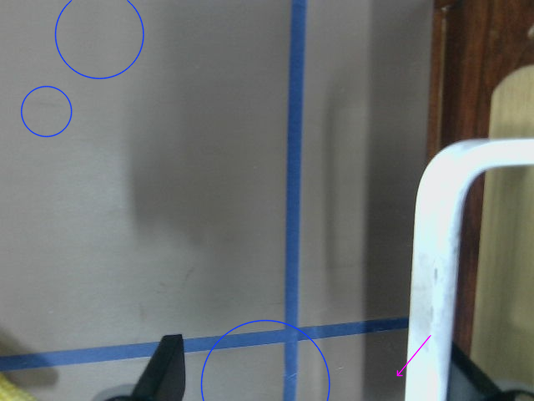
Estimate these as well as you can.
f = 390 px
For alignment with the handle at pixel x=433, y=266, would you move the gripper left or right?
right
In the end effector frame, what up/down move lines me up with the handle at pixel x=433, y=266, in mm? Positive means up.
37
